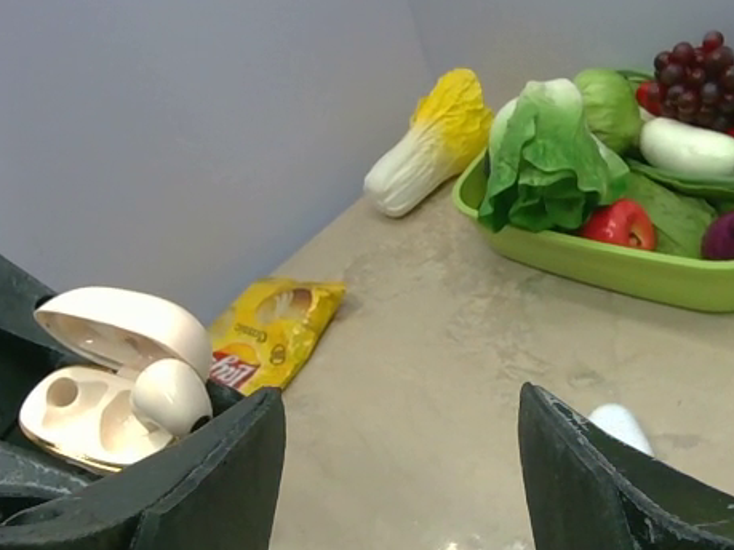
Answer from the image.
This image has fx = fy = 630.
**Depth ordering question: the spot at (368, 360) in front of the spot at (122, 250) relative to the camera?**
yes

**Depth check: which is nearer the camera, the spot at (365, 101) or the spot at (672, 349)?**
spot at (672, 349)

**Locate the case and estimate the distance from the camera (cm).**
(96, 410), 15.4 centimetres

